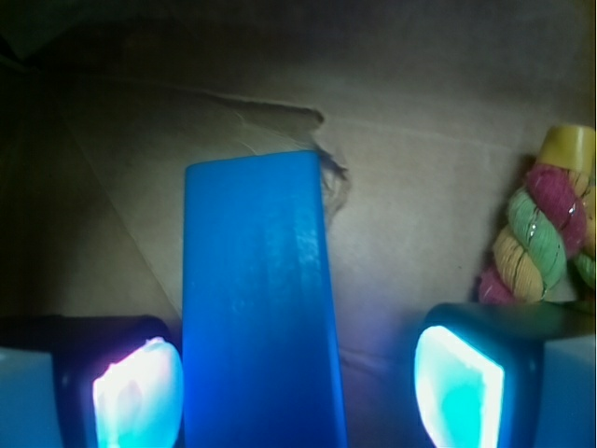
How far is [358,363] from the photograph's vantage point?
0.073 m

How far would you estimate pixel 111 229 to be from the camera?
0.079 metres

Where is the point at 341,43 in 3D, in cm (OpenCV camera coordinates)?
(1.5, -4.8, 7.7)

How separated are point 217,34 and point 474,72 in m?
0.069

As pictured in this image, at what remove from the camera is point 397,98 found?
8.0cm

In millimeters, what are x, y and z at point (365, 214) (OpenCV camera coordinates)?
(20, -4, 77)

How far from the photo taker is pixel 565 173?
0.205 ft

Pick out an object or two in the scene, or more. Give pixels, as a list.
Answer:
- rope toy (546,225)
- blue block (256,299)

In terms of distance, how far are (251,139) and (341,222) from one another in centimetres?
3.2

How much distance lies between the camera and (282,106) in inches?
3.17

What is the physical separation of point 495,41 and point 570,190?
0.137ft

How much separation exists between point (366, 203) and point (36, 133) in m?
0.095

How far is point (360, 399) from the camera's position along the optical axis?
0.072m

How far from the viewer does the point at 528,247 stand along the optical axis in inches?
2.54

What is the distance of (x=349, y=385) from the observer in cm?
7.2
